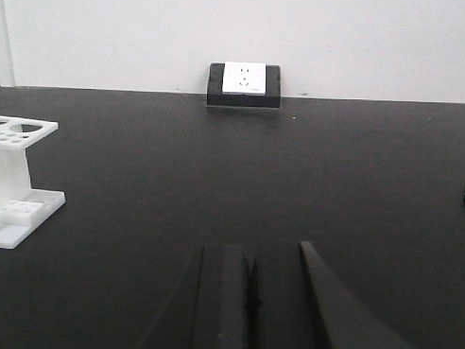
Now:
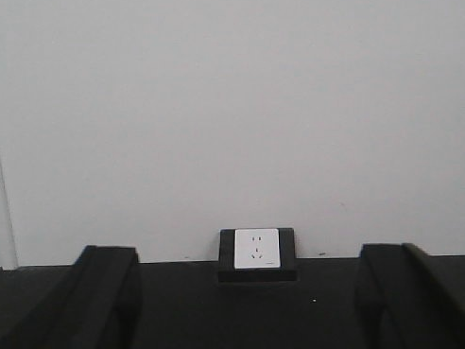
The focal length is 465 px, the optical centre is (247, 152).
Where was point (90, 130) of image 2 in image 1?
out of view
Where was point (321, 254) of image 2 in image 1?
[304, 94]
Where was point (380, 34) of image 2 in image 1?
out of view
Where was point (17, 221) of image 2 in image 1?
[15, 39]
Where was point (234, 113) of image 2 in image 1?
out of view
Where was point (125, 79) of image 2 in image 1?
out of view
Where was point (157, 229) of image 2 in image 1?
[150, 58]
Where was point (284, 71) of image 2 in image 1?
out of view
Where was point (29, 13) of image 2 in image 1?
out of view
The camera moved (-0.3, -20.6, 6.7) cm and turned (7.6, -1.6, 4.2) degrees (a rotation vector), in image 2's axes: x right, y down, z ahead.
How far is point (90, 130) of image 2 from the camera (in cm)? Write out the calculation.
Match in image 1: out of view, so can't triangulate
Estimated depth: about 89.3 cm
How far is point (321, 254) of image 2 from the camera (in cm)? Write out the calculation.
Match in image 1: (304, 94)
Lens distortion: small
With the camera's turn undone = (304, 94) rotated by (-7.6, 1.6, -4.2) degrees = (315, 151)
Shift in y = 151 - 254 = -103 px
Pixels from centre = 151 - 152 = -1 px
Depth = (focal length * move down - pixels from centre * move ahead) / shift = (465 * (-20.6) - (-1) * 6.7) / (-103) = (-9579 - (-6.7)) / (-103) = -9572.3 / (-103) = 92.9 cm
